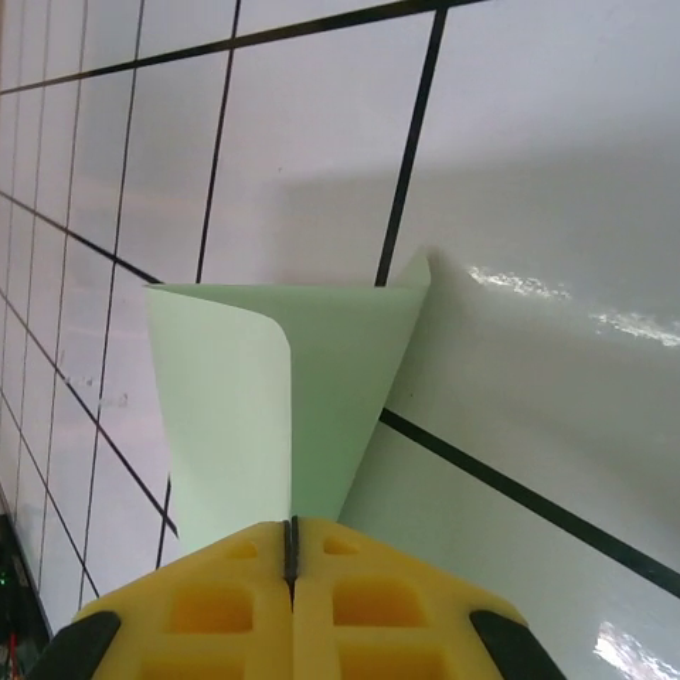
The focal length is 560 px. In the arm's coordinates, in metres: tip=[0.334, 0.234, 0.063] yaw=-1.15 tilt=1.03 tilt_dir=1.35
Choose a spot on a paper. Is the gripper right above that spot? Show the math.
Paper: pixel (275, 374)
Going straight down, the gripper lands at: (479, 509)
Error right in the picture ≈ -0.014 m
Error up in the picture ≈ 0.030 m
Picture right, in the arm's axes = (cos(yaw), sin(yaw)) = (cos(-1.15), sin(-1.15)) = (0.408, -0.913)
Picture up, in the arm's axes = (-sin(yaw), cos(yaw)) = (0.913, 0.408)
Move = error right · picture right + error up · picture up = -0.014 · (0.408, -0.913) + 0.030 · (0.913, 0.408) = (0.022, 0.025) m
New position = tip + move = (0.334, 0.234) + (0.022, 0.025) = (0.356, 0.259) m
Length of the move = √(0.022² + 0.025²) = 0.033 m
Lined up (within 0.02 m)? 0.033 ≥ 0.02, so no
